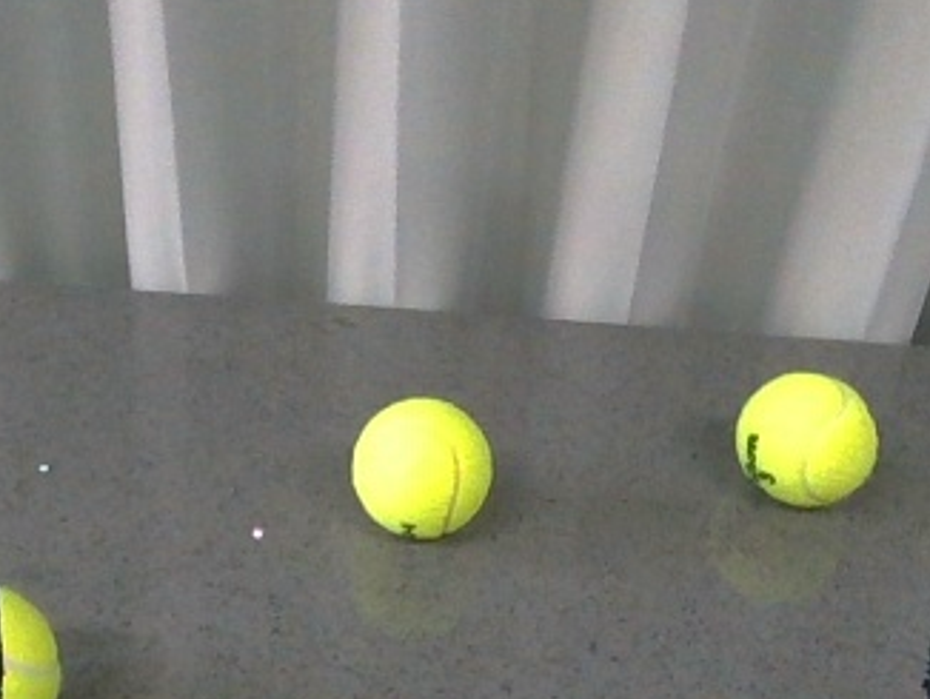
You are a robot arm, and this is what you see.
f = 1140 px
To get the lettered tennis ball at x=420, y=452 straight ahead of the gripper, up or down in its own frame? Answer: For pointing at the lettered tennis ball at x=420, y=452, the required vertical shift in the gripper's own frame is down.
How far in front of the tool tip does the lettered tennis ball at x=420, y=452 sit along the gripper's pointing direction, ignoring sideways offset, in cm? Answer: For the fingertips to be even with the lettered tennis ball at x=420, y=452, the arm must advance 36.6 centimeters.
